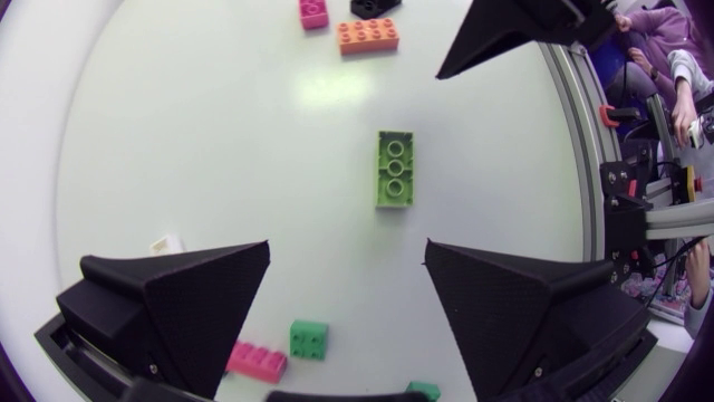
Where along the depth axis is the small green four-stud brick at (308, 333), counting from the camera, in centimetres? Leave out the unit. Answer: 19
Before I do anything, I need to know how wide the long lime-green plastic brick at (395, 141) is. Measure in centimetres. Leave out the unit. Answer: 3
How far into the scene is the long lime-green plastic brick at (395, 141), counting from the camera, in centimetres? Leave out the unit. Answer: 21
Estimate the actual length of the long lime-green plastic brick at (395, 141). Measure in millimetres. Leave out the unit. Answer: 63
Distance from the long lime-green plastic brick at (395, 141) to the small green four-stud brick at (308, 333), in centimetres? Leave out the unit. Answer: 18
